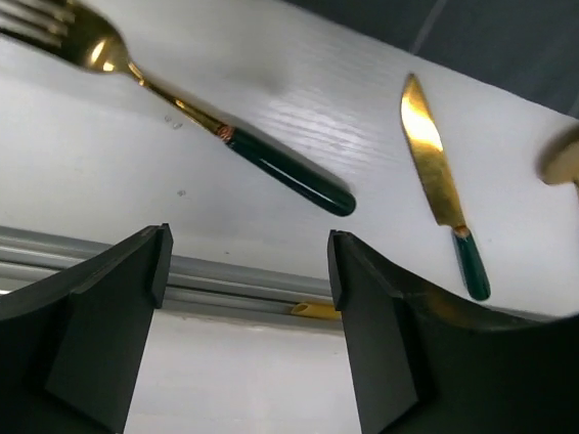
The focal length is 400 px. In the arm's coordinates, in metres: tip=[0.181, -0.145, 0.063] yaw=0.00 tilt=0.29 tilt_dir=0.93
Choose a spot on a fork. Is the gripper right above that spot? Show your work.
Fork: at (54, 24)
Going straight down, the gripper lands at: (230, 154)
Gap right in the image ~ -0.062 m
Gap up in the image ~ 0.065 m
Image right, in the arm's axes = (cos(yaw), sin(yaw)) = (cos(0.00), sin(0.00)) = (1.000, 0.000)
Image up, in the arm's axes = (-sin(yaw), cos(yaw)) = (0.000, 1.000)
Move = gap right * image right + gap up * image up = -0.062 * (1.000, 0.000) + 0.065 * (0.000, 1.000) = (-0.062, 0.065) m
New position = tip + move = (0.181, -0.145) + (-0.062, 0.065) = (0.119, -0.080) m
Distance to move = sqrt((-0.062)**2 + 0.065**2) = 0.090 m
Lined up (within 0.02 m)? 0.090 >= 0.02, so no
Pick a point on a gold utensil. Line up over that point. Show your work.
Gold utensil: at (566, 158)
Going straight down, the gripper lands at: (230, 154)
Gap right in the image ~ 0.179 m
Gap up in the image ~ -0.011 m
Image right, in the arm's axes = (cos(yaw), sin(yaw)) = (cos(0.00), sin(0.00)) = (1.000, 0.000)
Image up, in the arm's axes = (-sin(yaw), cos(yaw)) = (0.000, 1.000)
Move = gap right * image right + gap up * image up = 0.179 * (1.000, 0.000) + (-0.011) * (0.000, 1.000) = (0.179, -0.011) m
New position = tip + move = (0.181, -0.145) + (0.179, -0.011) = (0.360, -0.156) m
Distance to move = sqrt(0.179**2 + (-0.011)**2) = 0.179 m
Already lined up (within 0.02 m)? 0.179 >= 0.02, so no
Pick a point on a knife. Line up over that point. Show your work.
Knife: at (420, 131)
Going straight down, the gripper lands at: (230, 154)
Gap right in the image ~ 0.096 m
Gap up in the image ~ 0.006 m
Image right, in the arm's axes = (cos(yaw), sin(yaw)) = (cos(0.00), sin(0.00)) = (1.000, 0.000)
Image up, in the arm's axes = (-sin(yaw), cos(yaw)) = (0.000, 1.000)
Move = gap right * image right + gap up * image up = 0.096 * (1.000, 0.000) + 0.006 * (0.000, 1.000) = (0.096, 0.006) m
New position = tip + move = (0.181, -0.145) + (0.096, 0.006) = (0.277, -0.139) m
Distance to move = sqrt(0.096**2 + 0.006**2) = 0.096 m
Already lined up (within 0.02 m)? 0.096 >= 0.02, so no
